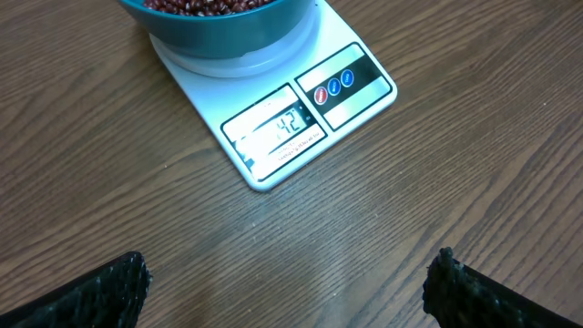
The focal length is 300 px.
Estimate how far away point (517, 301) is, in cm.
6.5
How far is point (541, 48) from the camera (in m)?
0.291
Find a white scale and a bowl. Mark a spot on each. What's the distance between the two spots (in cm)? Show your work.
White scale: pixel (282, 99), depth ~ 24.2 cm
Bowl: pixel (215, 36), depth ~ 18.3 cm
Offset in the image plane ~ 4.8 cm
Depth offset = 24.2 - 18.3 = 5.9 cm
Straight-line distance = sqrt(offset in the image plane**2 + depth offset**2) = sqrt(4.8**2 + 5.9**2) = 7.6 cm
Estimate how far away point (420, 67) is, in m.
0.280
